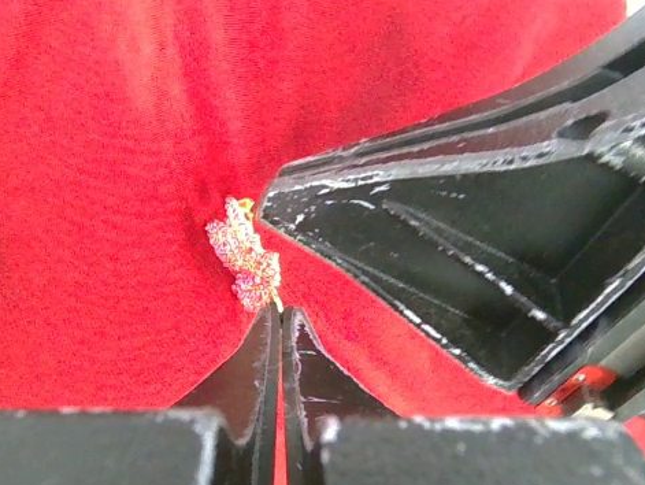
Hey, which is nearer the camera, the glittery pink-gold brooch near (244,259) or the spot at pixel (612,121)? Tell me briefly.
The spot at pixel (612,121), it seems.
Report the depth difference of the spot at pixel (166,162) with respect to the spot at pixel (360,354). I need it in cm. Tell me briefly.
Close to -3.3 cm.
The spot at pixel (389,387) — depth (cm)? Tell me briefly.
It's 20.1 cm away.
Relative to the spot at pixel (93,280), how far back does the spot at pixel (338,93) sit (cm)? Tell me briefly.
3.2 cm.
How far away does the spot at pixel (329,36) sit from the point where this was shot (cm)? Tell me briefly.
It's roughly 18.2 cm from the lens.
